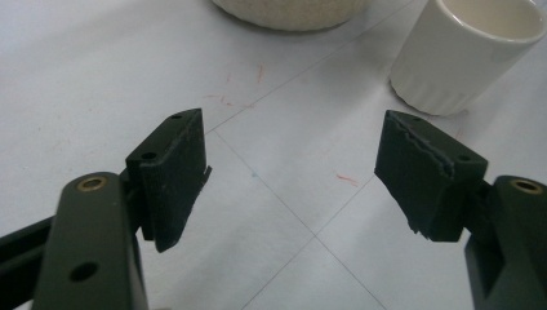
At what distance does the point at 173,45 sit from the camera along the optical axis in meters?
0.22

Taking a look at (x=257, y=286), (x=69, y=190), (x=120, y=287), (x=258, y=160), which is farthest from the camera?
(x=258, y=160)

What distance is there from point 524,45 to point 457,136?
0.221 ft

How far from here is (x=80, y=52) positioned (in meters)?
0.21

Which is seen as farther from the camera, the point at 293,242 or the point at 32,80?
the point at 32,80

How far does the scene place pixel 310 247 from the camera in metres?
0.15

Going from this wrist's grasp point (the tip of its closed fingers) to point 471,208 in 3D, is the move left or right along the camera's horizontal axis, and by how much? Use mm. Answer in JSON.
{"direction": "right", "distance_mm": 43}

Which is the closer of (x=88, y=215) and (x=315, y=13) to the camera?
(x=88, y=215)

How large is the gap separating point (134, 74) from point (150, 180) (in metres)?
0.16

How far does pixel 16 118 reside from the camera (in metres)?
0.17

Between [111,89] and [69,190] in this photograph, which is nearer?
[69,190]

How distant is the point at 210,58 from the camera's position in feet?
0.72

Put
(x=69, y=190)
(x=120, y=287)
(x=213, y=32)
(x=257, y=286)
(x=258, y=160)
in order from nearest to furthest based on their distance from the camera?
1. (x=120, y=287)
2. (x=69, y=190)
3. (x=257, y=286)
4. (x=258, y=160)
5. (x=213, y=32)

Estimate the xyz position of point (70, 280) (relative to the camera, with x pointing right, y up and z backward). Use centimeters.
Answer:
(-3.6, -2.2, -4.9)

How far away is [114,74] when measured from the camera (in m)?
0.20

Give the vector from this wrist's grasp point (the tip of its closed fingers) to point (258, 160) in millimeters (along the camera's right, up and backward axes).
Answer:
(-14, -8, -68)

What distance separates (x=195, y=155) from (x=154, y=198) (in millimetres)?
28

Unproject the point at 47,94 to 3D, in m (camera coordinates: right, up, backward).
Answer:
(-0.152, 0.040, -0.186)

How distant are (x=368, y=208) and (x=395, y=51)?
0.497 feet

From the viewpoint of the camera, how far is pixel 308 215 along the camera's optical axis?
0.16 m

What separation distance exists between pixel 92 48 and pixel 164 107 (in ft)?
0.28

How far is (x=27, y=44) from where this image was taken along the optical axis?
0.21 metres

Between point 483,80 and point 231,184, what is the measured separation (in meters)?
0.16

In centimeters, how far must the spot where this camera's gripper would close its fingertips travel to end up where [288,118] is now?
9.0

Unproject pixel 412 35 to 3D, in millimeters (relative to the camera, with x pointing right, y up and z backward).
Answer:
(90, 78, -181)

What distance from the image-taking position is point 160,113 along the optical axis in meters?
0.19

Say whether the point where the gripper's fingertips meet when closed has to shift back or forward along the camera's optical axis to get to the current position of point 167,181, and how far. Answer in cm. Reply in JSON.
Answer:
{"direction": "back", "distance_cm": 3.0}
